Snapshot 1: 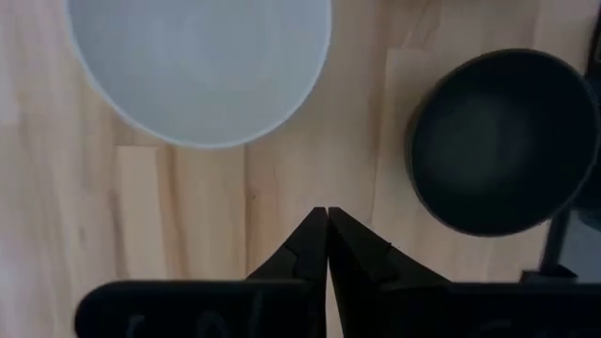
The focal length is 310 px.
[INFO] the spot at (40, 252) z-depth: 13 inches
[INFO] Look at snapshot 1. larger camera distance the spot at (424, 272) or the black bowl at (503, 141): the black bowl at (503, 141)
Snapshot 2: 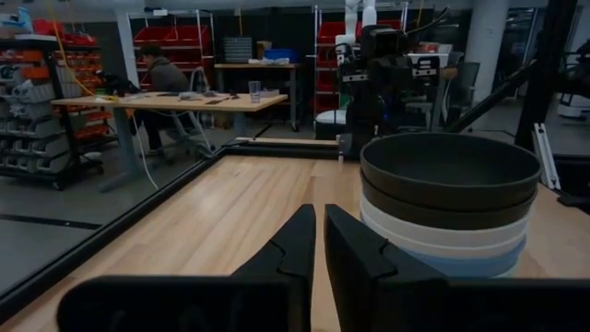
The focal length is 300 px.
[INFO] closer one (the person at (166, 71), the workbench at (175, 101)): the workbench
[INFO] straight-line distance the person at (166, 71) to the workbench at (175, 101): 46 inches
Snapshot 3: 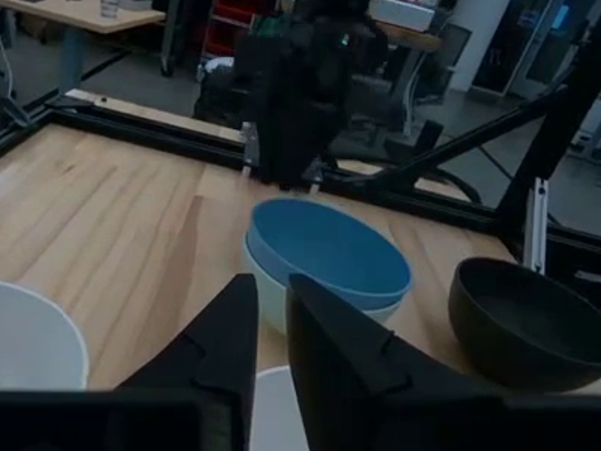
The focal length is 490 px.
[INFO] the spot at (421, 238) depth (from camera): 29 inches
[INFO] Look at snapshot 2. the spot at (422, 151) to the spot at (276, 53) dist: 190 inches
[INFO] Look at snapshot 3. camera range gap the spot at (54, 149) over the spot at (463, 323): 6 inches
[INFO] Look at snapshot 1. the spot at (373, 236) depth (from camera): 3 inches
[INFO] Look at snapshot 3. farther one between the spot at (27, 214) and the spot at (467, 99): the spot at (467, 99)
